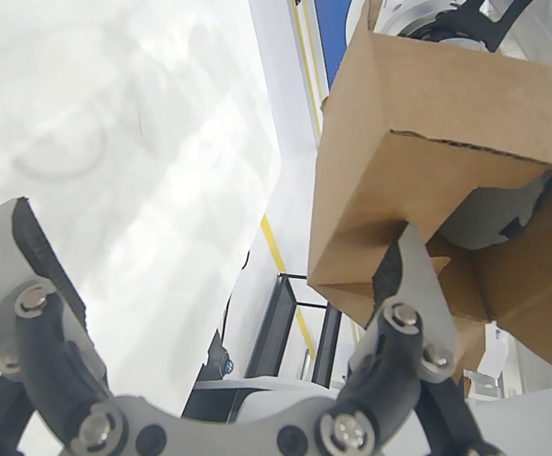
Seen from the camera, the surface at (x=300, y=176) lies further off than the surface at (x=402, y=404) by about 279.5 centimetres.
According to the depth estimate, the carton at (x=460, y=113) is 10.5 centimetres from the camera.
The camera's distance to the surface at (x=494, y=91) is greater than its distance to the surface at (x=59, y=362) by 5.4 centimetres.
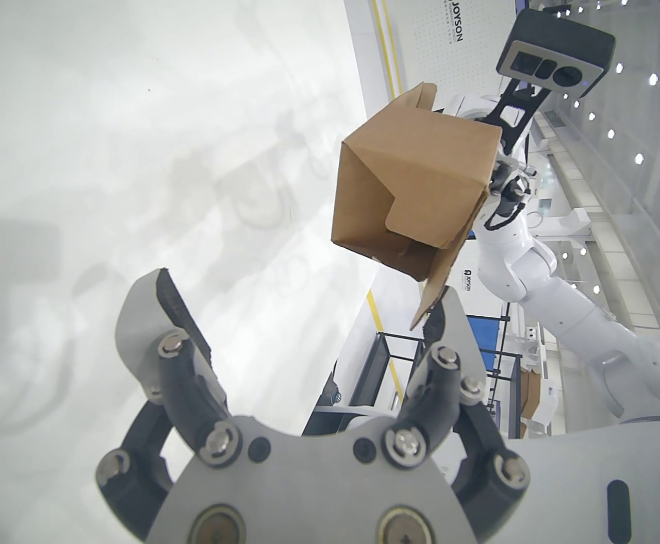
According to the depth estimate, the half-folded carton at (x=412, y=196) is 13.5 centimetres from the camera.
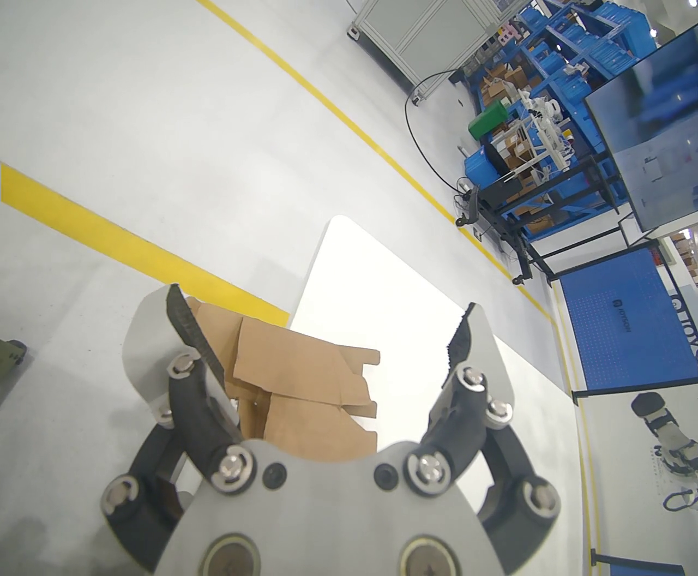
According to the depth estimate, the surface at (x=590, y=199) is 241.8 centimetres from the camera.
